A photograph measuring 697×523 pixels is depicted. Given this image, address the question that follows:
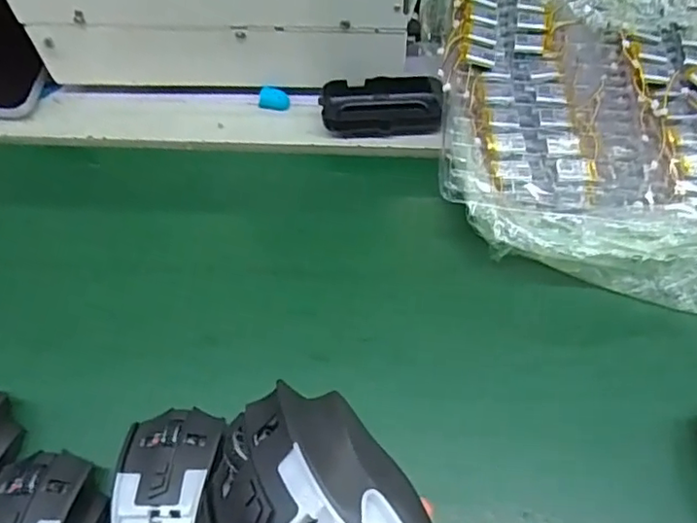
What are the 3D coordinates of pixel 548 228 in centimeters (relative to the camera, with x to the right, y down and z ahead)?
(15.1, -2.5, 44.2)

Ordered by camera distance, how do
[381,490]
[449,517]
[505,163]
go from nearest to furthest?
[381,490], [449,517], [505,163]

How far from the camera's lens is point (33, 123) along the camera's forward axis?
0.55 meters

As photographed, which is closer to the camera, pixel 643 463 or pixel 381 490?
pixel 381 490

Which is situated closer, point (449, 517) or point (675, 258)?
point (449, 517)

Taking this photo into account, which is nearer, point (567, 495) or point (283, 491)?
point (283, 491)

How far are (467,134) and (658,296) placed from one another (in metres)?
0.19

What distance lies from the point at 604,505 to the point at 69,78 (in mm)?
551

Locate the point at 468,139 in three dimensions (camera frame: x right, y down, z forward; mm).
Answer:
(96, -98, 473)

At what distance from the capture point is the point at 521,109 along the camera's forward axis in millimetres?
493

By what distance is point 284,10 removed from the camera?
483 mm

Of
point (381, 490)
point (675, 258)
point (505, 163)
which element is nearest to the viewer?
point (381, 490)

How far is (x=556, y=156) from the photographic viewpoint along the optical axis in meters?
0.46

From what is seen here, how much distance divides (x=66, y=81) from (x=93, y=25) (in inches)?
2.88

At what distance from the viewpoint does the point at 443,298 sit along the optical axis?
0.46 meters

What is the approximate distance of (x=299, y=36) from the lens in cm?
50.3

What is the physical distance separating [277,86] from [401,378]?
288 mm

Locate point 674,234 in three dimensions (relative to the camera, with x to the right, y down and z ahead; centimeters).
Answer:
(23.3, -1.9, 41.5)

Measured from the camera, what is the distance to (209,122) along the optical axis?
54.5cm

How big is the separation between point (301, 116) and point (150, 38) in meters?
0.14

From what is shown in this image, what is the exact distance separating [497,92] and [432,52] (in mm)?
77

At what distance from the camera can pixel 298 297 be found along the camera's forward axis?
46.2 centimetres

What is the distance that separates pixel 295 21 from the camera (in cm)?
49.0
